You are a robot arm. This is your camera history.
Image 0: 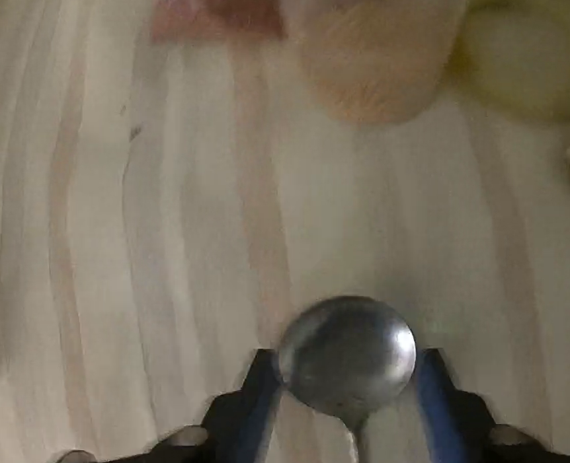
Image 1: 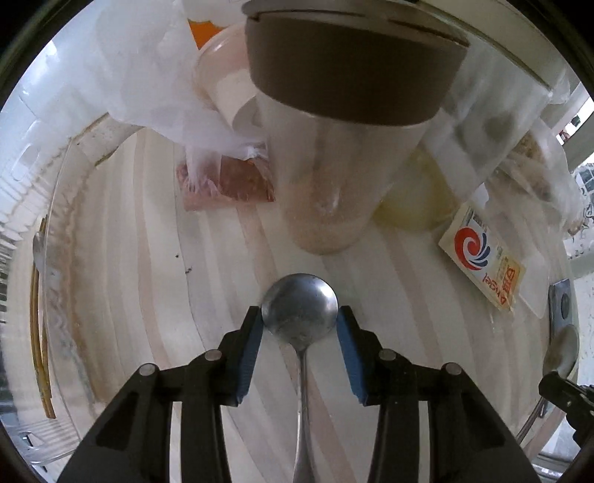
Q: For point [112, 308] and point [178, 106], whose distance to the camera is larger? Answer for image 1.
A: Point [112, 308].
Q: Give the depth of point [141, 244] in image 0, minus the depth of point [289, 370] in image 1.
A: 2.4 cm.
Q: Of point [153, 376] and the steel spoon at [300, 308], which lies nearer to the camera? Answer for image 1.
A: Point [153, 376].
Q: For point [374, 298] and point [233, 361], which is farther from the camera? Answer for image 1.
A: Point [374, 298].
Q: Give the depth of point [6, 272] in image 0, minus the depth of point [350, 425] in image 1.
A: 4.4 cm.
